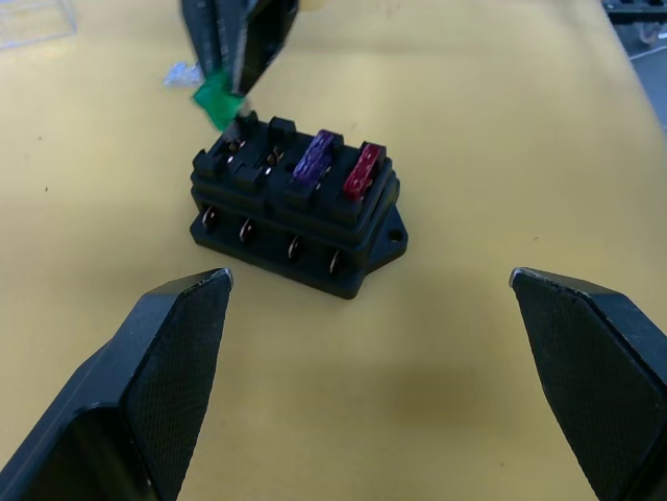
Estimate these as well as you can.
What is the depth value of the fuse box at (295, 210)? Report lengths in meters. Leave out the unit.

0.13

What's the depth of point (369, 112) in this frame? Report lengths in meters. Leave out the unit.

0.19

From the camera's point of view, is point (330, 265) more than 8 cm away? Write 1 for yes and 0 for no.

1

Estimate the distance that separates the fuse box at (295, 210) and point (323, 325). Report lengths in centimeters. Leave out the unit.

4

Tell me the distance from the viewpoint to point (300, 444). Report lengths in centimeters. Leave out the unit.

12

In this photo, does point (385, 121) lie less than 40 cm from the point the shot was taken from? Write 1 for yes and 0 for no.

1

